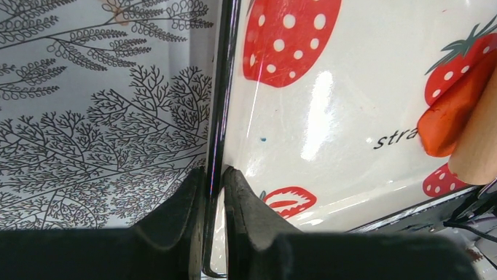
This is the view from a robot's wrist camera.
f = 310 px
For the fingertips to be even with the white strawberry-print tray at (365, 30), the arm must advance 4 cm.
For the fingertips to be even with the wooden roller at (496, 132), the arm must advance 5 cm.
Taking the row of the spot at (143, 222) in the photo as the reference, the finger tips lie above it.
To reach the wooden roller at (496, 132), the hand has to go right.
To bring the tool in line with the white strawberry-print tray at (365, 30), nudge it right.
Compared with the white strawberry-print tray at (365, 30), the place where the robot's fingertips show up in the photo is lower.
